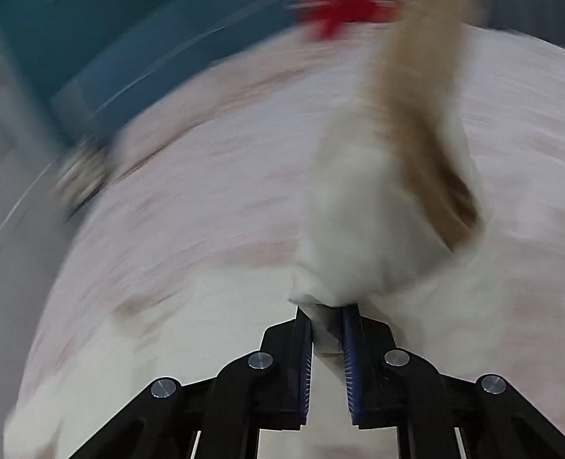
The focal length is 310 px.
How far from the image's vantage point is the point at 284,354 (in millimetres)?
91

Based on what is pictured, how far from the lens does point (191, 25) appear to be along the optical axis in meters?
1.298

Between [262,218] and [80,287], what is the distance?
0.585 m

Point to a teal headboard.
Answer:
(182,12)

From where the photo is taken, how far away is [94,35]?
1.282m

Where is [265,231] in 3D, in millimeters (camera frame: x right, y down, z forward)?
(-26, 3, 475)

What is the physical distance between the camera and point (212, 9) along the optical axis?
1.270 m

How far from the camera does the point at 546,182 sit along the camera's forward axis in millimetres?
277

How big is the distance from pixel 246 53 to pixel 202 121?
33.7 centimetres

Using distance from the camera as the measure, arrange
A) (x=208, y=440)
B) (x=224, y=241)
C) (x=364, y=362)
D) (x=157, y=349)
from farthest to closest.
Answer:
(x=224, y=241) > (x=157, y=349) > (x=364, y=362) > (x=208, y=440)

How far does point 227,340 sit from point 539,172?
442 millimetres

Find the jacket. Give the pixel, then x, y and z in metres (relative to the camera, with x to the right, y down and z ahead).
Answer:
[374,230], at (0.030, 0.000, 0.102)

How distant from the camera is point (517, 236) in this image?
0.861 feet

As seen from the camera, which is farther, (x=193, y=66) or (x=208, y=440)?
(x=193, y=66)

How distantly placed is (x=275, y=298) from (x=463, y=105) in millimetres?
449

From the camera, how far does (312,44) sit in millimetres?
1092

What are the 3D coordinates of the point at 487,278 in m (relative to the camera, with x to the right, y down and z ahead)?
(0.190, 0.048, 0.248)

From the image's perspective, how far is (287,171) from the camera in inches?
22.17

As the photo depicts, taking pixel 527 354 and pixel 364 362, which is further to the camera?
pixel 527 354
